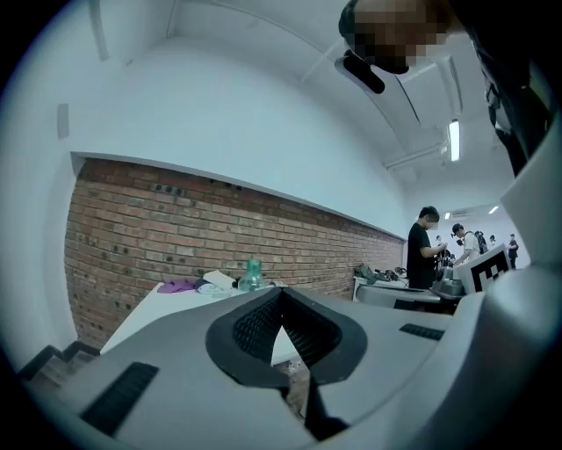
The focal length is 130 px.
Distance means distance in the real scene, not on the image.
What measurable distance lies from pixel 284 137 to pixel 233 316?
1.155m

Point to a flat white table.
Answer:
(150, 310)

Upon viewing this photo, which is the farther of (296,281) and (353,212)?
(353,212)

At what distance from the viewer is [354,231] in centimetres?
154.4

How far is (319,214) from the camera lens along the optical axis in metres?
1.259

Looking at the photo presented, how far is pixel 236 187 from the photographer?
0.898m

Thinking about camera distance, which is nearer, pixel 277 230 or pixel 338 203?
pixel 277 230

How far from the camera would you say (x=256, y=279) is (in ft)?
1.824

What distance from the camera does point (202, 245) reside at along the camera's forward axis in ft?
2.489

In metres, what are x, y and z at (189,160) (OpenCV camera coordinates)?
(-0.505, -0.353, 0.625)

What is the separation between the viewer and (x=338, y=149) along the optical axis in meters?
1.303

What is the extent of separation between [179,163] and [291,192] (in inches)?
28.83

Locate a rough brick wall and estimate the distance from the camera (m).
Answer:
(220, 237), 0.820 m

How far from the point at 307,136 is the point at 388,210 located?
1.968 metres

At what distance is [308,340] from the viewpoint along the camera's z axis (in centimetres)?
7.1

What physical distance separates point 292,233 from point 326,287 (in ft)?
2.287

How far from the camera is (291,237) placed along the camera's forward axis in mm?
1083

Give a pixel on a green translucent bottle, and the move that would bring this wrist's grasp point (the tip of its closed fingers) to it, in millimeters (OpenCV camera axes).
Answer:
[253,274], offset (-121, 177, 450)

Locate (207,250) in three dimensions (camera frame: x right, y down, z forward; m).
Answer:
(-0.450, 0.178, 0.771)

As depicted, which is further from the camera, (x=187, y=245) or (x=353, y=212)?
(x=353, y=212)
